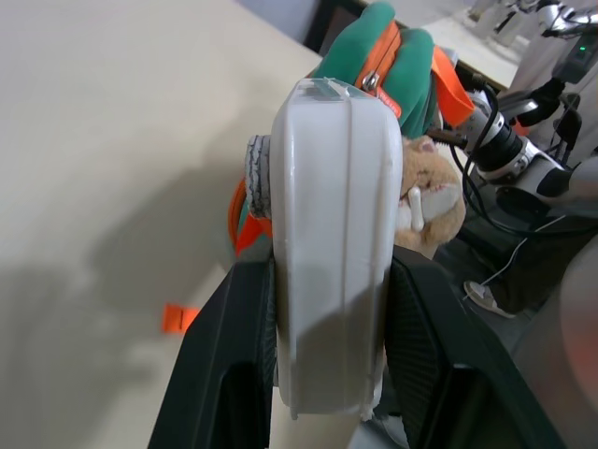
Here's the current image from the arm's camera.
Q: In this picture, how far from the camera is the box at pixel (332, 235)? Reply in plain English.
A: Depth: 3.1 inches.
Q: Checking: how far is point (177, 370) from my camera right now? Reply in plain English.
A: The camera is 2.5 inches from point (177, 370).
Q: Please report the distance between the lens and point (263, 207). Reply in plain English.
A: Somewhere near 3.5 inches.
Q: How far apart are point (245, 290) and the box at pixel (332, 235) in real space, point to point? Reply in plain English.
A: ~0.8 inches
Q: From the camera's viewpoint, is point (86, 280) closer in than point (296, 341)? Reply YES or NO.
A: NO
Q: Depth to point (409, 258), please. Reply in plain English.
A: I'd estimate 3.3 inches.
